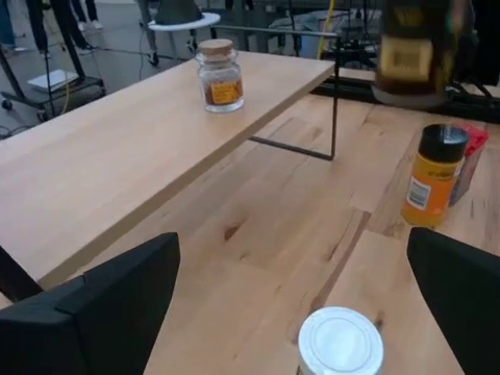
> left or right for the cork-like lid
left
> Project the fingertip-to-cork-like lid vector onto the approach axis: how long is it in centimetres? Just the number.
22.6
